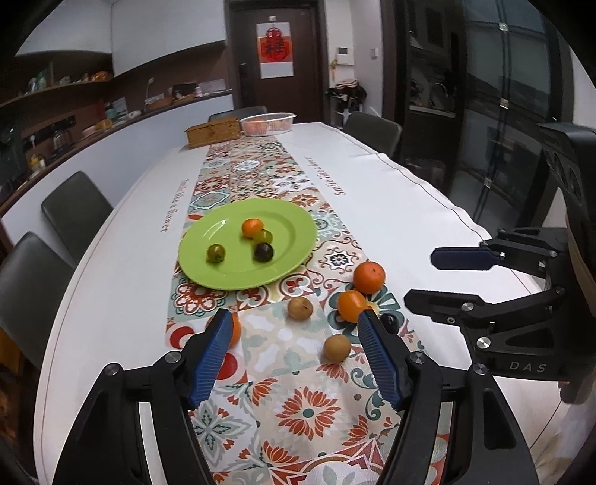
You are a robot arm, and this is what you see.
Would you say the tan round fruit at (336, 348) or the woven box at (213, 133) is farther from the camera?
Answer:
woven box
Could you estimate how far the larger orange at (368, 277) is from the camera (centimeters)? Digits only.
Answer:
26.0
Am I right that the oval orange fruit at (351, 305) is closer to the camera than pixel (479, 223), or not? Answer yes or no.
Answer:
Yes.
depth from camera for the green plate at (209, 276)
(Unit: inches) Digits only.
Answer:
11.6
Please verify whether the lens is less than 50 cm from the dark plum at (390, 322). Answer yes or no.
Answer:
Yes.
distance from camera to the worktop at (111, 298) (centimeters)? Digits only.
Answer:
28.7
